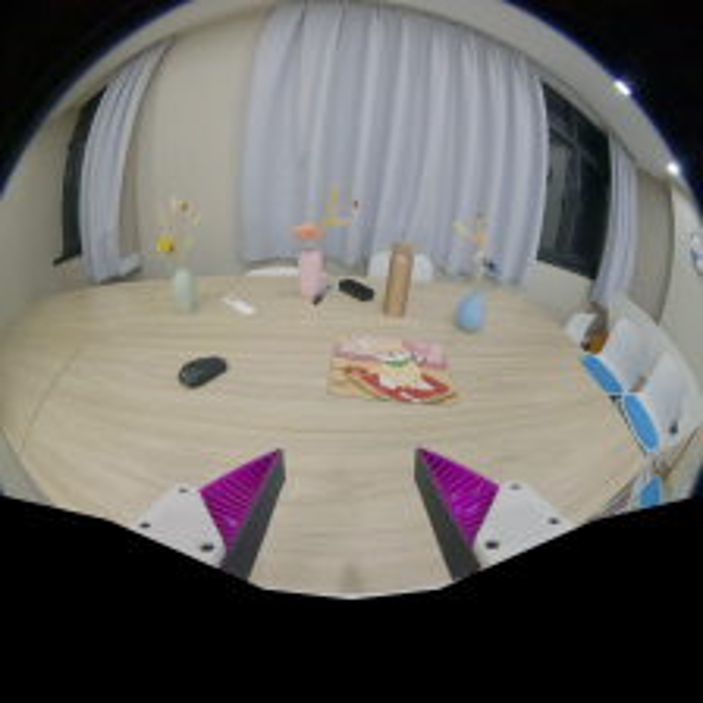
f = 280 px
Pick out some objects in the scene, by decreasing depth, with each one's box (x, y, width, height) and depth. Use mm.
- white chair: [367, 251, 66, 31]; 1398 mm
- white chair: [565, 314, 31, 31]; 1175 mm
- pink vase: [298, 248, 25, 53]; 749 mm
- white remote control: [223, 295, 31, 22]; 734 mm
- blue vase: [455, 289, 28, 44]; 707 mm
- brown bottle: [383, 242, 31, 75]; 699 mm
- light green vase: [173, 267, 25, 47]; 633 mm
- cartoon placemat: [330, 336, 128, 69]; 571 mm
- black computer mouse: [179, 358, 47, 31]; 458 mm

